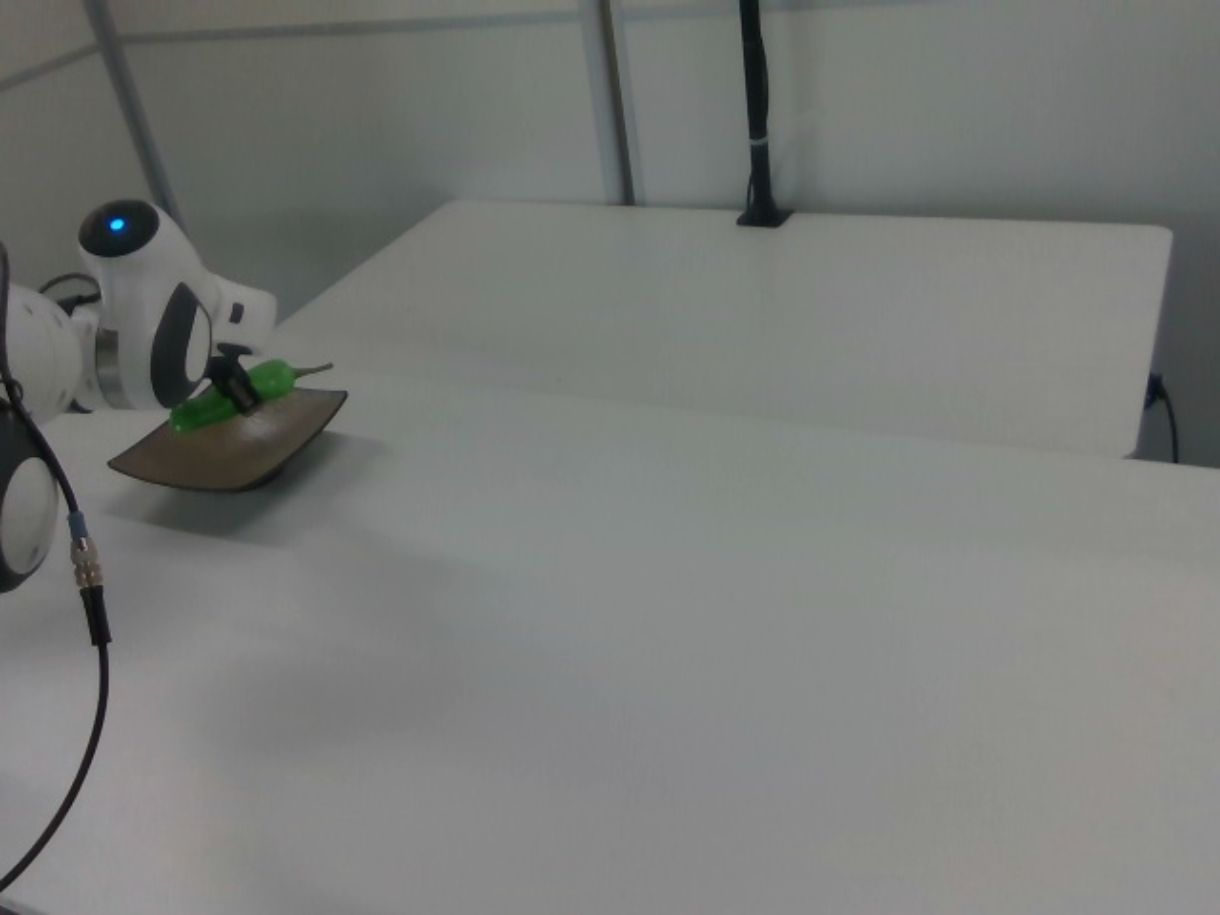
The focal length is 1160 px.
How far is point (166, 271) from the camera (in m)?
1.025
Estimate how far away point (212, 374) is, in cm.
120.8
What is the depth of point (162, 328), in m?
1.015
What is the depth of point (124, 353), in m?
1.003
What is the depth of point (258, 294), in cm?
115.7
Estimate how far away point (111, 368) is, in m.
1.005
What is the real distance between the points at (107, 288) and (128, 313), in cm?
2.8
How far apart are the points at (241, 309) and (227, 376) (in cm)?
10.7
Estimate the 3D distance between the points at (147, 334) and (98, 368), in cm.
5.2
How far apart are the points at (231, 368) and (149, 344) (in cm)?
21.4
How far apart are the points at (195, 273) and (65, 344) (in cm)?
28.9
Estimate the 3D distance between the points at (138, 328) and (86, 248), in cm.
8.2
